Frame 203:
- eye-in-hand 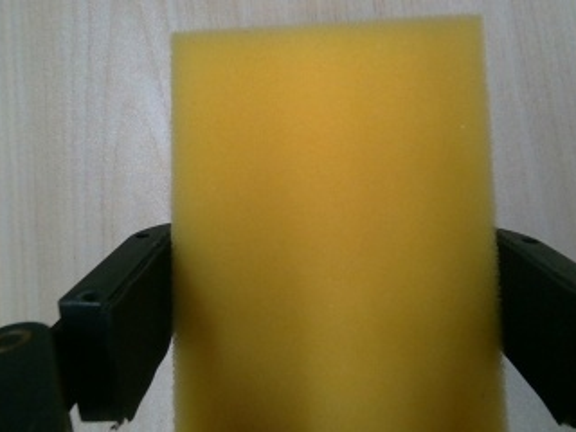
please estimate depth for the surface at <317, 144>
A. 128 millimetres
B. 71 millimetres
B
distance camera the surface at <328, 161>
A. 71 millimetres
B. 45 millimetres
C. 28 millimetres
A
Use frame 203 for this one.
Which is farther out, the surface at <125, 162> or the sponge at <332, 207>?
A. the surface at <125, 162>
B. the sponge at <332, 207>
A
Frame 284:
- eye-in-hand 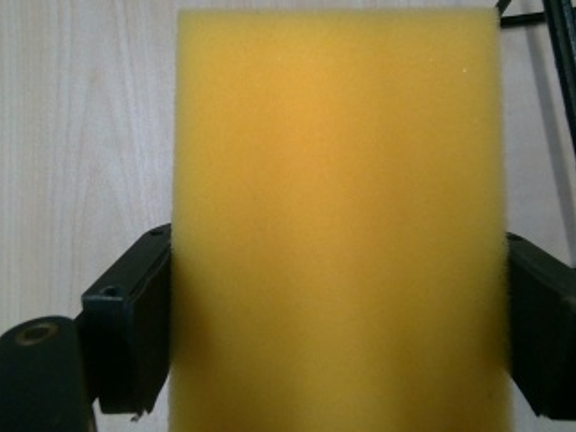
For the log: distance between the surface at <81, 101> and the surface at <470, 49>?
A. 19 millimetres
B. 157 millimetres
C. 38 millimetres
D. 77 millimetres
B
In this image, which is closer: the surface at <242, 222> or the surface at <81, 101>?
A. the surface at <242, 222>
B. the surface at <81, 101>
A
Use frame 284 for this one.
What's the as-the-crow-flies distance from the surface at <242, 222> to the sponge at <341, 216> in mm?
17 millimetres.
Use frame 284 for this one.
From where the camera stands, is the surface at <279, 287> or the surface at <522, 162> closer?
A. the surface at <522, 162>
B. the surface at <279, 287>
B
